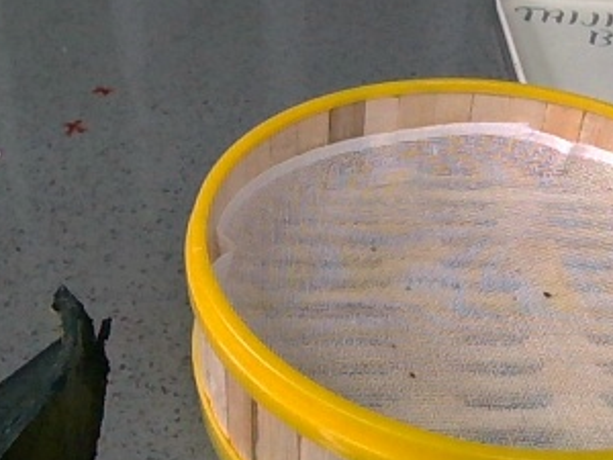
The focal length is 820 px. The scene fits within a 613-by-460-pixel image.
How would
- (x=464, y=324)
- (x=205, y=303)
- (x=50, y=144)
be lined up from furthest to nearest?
1. (x=50, y=144)
2. (x=464, y=324)
3. (x=205, y=303)

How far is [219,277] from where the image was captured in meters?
0.290

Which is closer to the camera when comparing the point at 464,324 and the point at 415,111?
the point at 464,324

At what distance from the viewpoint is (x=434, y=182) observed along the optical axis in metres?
0.370

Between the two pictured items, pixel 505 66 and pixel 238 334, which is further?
pixel 505 66

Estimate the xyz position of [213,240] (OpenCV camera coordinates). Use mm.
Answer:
(-32, 3, 289)

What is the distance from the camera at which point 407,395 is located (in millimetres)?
274

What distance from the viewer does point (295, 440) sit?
229 mm

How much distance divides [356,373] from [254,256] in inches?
2.65

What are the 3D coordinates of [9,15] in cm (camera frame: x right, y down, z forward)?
(-21.9, -15.9, 61.0)

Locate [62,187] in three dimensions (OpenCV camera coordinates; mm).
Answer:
(-123, -22, 420)

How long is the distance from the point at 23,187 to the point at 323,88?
19.4cm

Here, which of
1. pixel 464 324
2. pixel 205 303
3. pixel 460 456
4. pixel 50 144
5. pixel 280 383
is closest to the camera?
pixel 460 456

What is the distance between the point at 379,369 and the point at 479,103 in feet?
0.496

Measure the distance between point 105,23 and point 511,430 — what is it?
0.454 metres

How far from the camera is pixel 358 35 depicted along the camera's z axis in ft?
1.934

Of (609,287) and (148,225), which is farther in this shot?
(148,225)

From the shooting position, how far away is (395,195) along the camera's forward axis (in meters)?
0.364

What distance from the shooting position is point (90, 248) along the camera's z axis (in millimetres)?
379

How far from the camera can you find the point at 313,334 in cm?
29.5

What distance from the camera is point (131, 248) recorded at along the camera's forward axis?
0.379m

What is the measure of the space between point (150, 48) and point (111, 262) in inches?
9.37

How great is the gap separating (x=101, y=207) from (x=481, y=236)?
18.6cm
